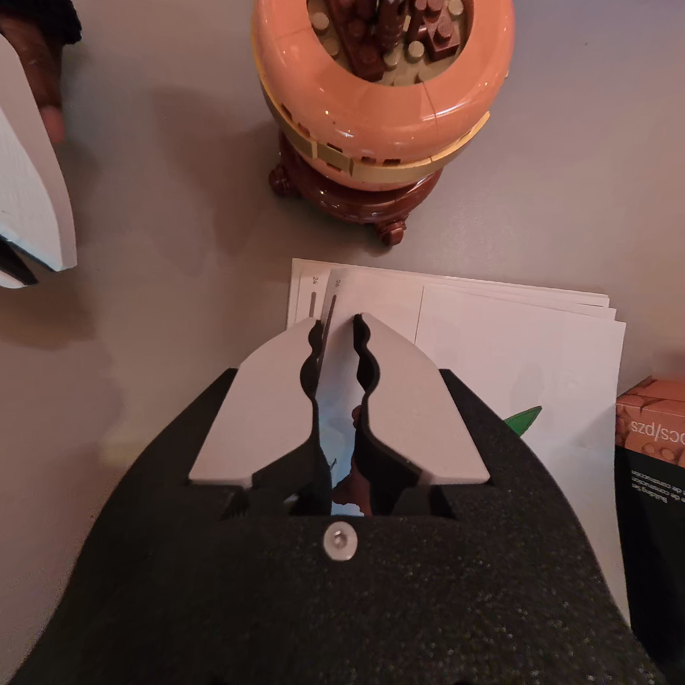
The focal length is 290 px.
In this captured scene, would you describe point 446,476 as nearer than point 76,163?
Yes

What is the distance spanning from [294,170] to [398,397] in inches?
4.24

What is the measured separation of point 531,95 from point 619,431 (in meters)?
0.194

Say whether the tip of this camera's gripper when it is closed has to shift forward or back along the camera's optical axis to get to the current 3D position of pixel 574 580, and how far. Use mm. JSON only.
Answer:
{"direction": "back", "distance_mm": 95}

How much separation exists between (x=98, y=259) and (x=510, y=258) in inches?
8.50

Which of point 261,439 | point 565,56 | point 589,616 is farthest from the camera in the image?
point 565,56

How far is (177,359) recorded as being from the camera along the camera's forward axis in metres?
0.146

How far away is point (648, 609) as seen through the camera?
14.1cm

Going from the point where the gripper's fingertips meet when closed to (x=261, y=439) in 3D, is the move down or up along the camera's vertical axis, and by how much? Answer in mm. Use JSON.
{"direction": "down", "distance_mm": 34}

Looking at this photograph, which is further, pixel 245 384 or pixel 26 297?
pixel 26 297

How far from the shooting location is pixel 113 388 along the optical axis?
143 mm

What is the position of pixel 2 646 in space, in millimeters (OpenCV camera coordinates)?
(-161, 144, 136)

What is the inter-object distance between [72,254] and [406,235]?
14.0 cm

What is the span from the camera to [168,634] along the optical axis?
40 millimetres

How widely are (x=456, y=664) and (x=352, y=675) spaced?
1.4 centimetres

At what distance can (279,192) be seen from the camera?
144 millimetres

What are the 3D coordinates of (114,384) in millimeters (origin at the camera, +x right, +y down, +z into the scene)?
(-113, 21, 143)

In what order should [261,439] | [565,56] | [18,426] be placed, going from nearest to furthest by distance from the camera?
[261,439]
[18,426]
[565,56]

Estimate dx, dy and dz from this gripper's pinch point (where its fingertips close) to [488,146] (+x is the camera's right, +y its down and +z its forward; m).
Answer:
(0.083, -0.099, 0.016)

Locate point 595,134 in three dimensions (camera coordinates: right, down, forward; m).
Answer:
(0.145, -0.119, 0.164)

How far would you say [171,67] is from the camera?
0.485 ft

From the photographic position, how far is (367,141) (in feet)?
0.277

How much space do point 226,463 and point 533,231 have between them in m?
0.187

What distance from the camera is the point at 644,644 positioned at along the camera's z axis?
143mm

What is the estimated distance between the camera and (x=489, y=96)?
0.086 m

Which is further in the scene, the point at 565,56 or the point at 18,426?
the point at 565,56

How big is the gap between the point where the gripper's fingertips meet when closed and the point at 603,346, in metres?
0.150
